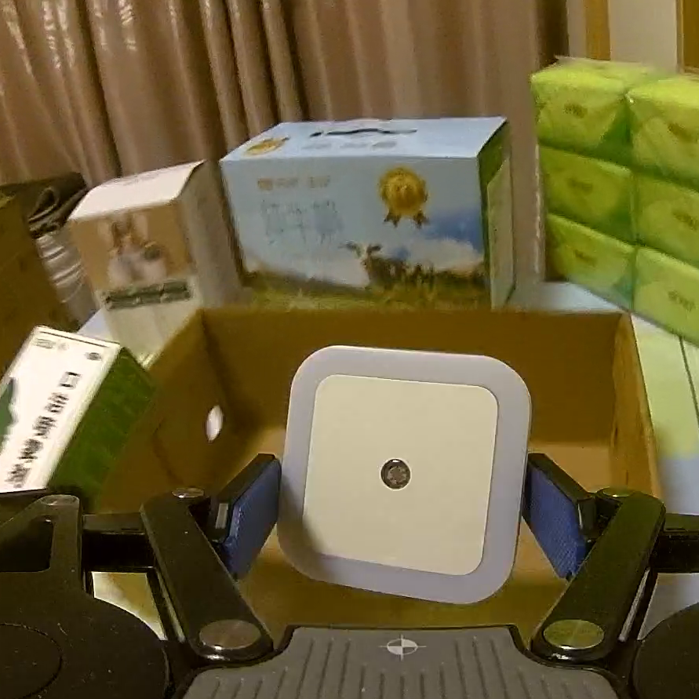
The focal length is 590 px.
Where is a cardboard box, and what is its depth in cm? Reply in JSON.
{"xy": [378, 212], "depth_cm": 53.1}
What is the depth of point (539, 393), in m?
0.423
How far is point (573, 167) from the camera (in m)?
0.568
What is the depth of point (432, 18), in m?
1.223
